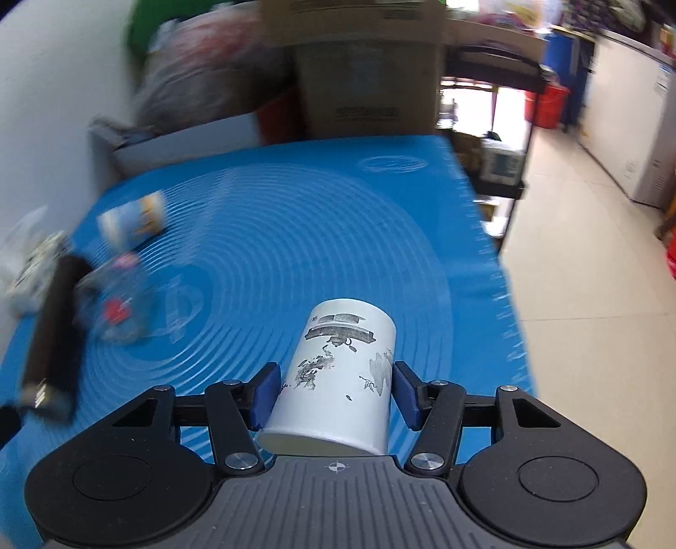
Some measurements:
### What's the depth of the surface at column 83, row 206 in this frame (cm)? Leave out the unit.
47.1

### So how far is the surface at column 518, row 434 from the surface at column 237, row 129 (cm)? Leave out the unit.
55.3

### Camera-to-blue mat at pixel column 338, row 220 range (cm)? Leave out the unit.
33.6

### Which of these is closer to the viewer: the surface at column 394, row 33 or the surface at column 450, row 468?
surface at column 450, row 468

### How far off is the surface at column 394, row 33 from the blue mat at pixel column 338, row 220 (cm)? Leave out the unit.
27.6

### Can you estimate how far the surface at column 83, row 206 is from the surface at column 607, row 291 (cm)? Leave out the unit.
141.1

